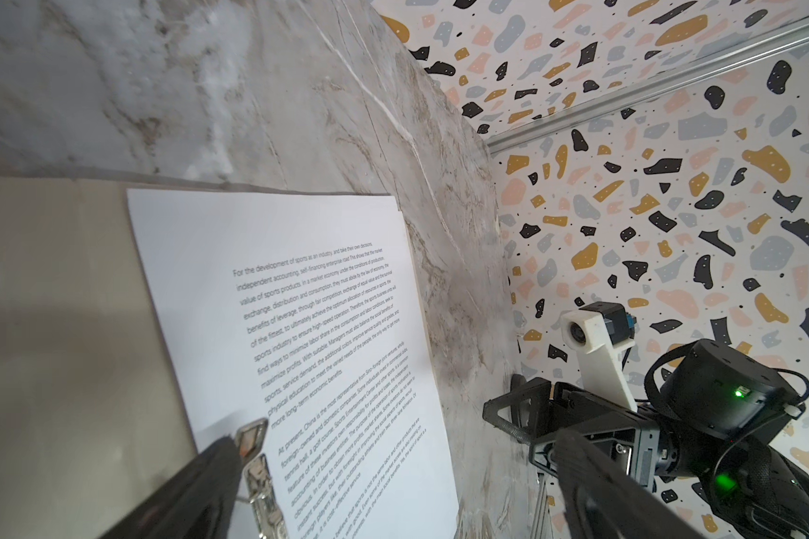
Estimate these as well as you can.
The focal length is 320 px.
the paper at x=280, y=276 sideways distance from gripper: 0.06 m left
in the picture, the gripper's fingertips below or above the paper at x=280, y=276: below
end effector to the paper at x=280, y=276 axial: 0.10 m
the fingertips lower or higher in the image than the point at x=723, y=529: higher
